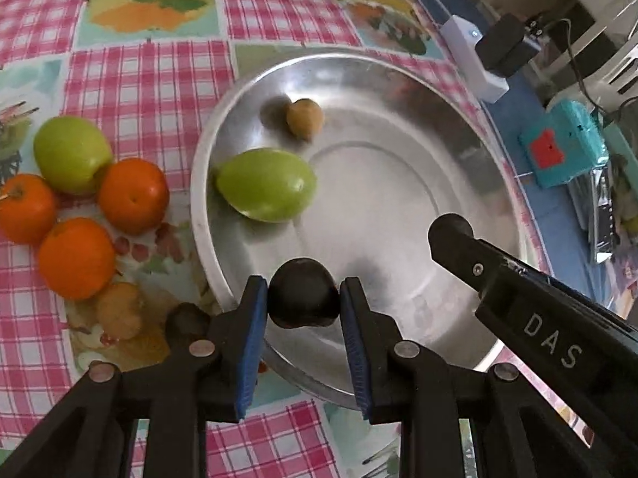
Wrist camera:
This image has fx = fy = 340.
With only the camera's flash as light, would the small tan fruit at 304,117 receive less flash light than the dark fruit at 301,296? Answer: Yes
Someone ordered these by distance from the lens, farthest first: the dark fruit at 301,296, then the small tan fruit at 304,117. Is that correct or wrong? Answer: Wrong
